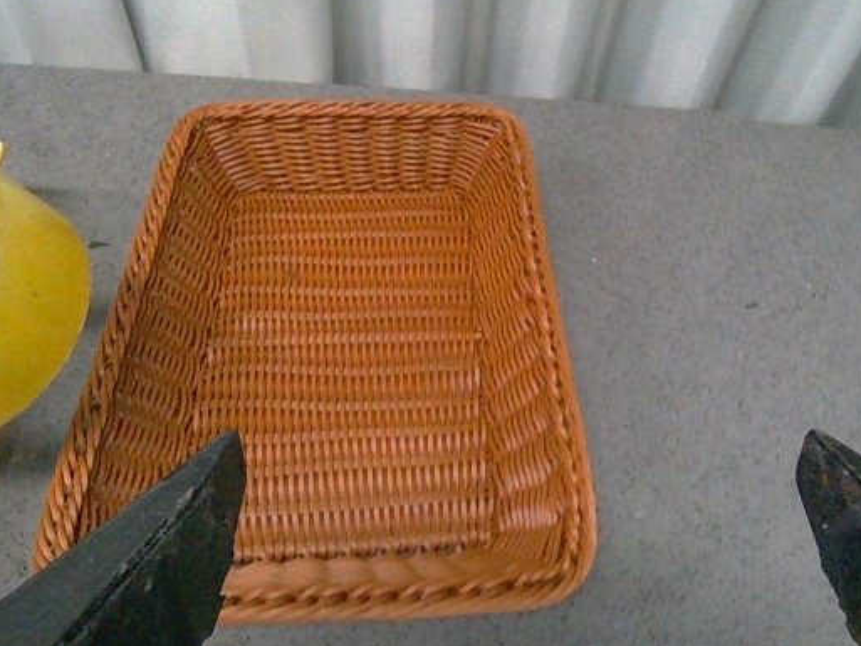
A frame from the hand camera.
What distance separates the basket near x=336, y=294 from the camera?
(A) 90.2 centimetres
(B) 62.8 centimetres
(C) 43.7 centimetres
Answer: C
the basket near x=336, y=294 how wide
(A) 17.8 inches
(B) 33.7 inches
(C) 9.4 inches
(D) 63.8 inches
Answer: C
